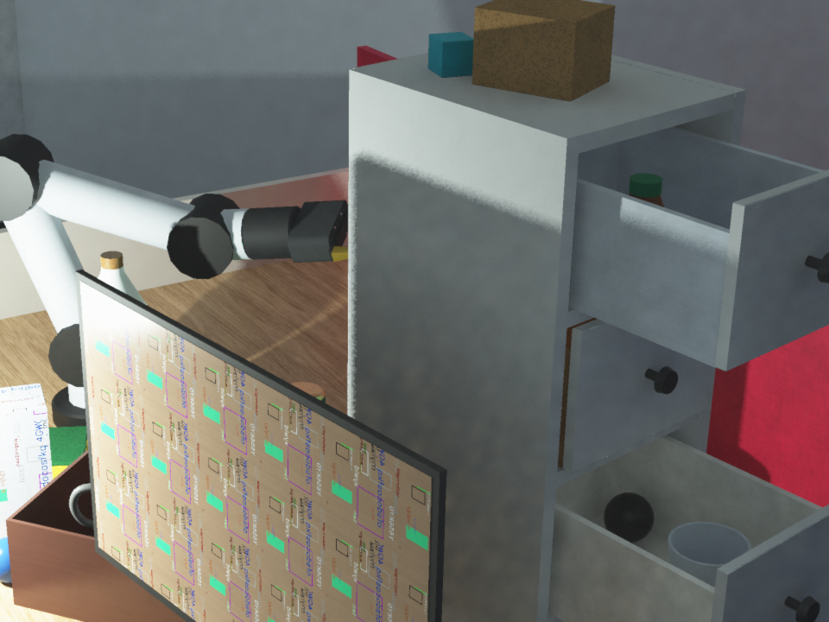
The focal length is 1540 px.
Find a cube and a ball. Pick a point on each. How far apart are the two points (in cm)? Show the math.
Cube: at (451, 54), depth ≈ 151.8 cm
Ball: at (629, 517), depth ≈ 166.0 cm
Gap across the image ≈ 51.1 cm
Depth gap = 166.0 − 151.8 = 14.2 cm
Straight-line distance = √(gap across the image² + depth gap²) = √(51.1² + 14.2²) = 53.0 cm
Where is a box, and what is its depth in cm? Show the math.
Location: (543, 47)
Edge pixels: (473, 47), (610, 52)
Apparent size = √((610 − 473)² + (52 − 47)²) = 137 px
Actual size ≈ 13.5 cm
Distance from the camera = focal length × actual size / apparent size = 1540 × 13.5 / 137 = 151.8 cm
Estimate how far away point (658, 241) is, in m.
1.334
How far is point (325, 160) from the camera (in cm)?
483.4
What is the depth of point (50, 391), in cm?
241.2
